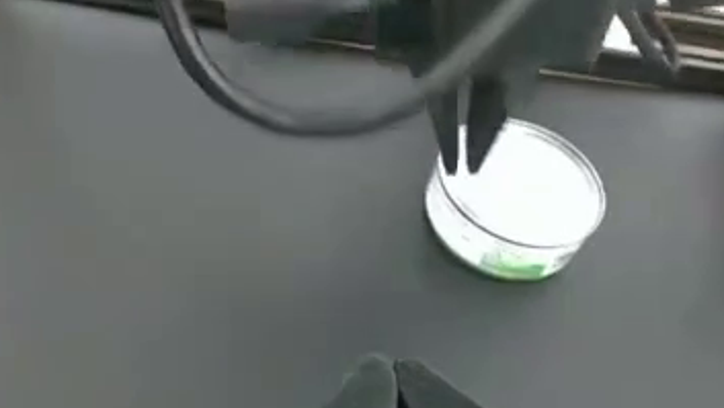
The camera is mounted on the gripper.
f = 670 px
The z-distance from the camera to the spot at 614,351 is 12.6 inches.
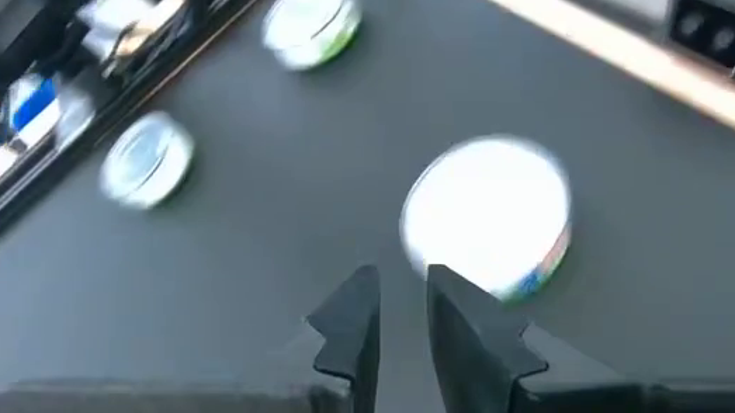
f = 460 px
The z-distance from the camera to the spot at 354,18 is 15.7 inches.
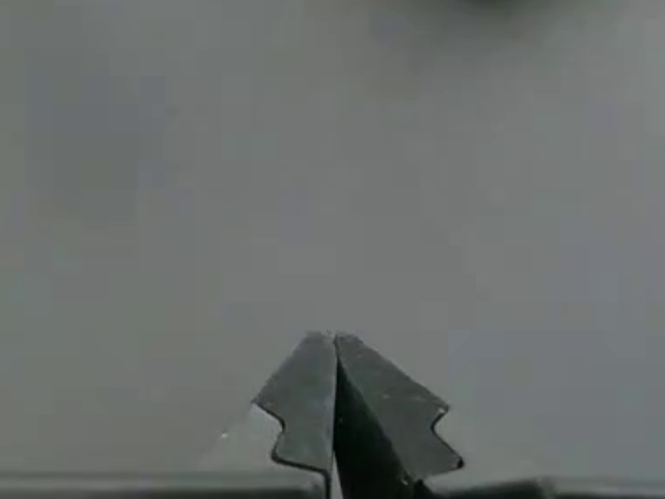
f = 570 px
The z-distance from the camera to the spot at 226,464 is 2.3 inches.
